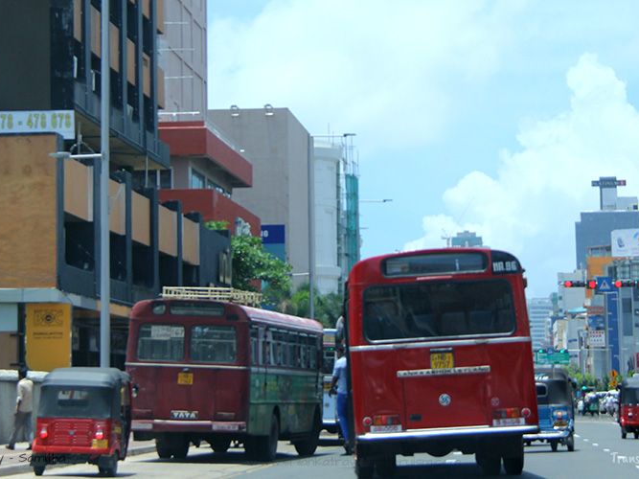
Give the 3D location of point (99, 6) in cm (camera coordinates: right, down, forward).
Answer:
(-762, -807, 4706)

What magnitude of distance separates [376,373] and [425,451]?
1460 millimetres

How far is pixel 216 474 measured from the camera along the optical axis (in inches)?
913

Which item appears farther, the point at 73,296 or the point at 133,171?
the point at 133,171

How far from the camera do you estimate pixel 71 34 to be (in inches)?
1691

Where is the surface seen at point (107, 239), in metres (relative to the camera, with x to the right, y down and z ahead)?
(-5.03, -0.01, 32.33)

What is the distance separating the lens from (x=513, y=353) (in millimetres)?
18311

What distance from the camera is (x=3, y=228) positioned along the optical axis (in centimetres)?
3970

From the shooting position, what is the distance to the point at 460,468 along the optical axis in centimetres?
2302

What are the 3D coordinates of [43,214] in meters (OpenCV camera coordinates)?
(-8.02, -0.74, 39.57)

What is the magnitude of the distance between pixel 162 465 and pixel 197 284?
110ft

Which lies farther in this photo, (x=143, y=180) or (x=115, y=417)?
(x=143, y=180)

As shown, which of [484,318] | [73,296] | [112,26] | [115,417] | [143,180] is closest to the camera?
[484,318]

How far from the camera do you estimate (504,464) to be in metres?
20.4

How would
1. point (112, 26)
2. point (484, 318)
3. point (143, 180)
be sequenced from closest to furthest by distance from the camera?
1. point (484, 318)
2. point (112, 26)
3. point (143, 180)

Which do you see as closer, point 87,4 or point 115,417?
point 115,417

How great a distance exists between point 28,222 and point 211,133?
2912cm

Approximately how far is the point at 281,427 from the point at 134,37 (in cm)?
2762

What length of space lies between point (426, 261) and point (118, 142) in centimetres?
3390

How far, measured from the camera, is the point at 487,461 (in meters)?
20.7

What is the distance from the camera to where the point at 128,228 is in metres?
48.1

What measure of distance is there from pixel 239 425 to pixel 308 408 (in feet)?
17.0

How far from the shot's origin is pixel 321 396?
107 ft
